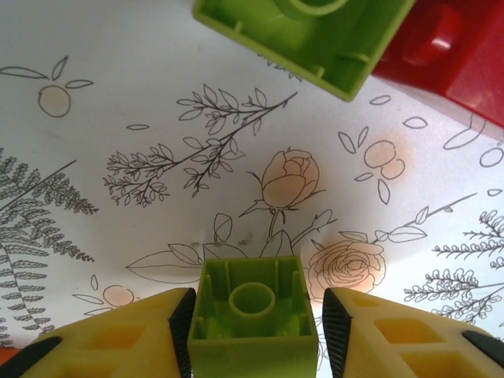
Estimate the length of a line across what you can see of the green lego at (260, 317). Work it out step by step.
Physical size ≈ 3.0 cm
Endpoints: (193, 317), (313, 317)
Apparent size = 313 - 193 = 120 px
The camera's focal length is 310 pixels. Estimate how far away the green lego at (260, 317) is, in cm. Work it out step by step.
Depth = focal length × physical size / apparent size = 310 × 3.0 / 120 = 7.8 cm
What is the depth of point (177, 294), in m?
0.085
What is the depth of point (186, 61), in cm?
7.4
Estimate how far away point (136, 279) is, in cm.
10.4
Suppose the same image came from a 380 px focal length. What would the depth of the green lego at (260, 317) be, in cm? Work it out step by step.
Depth = focal length × physical size / apparent size = 380 × 3.0 / 120 = 9.5 cm
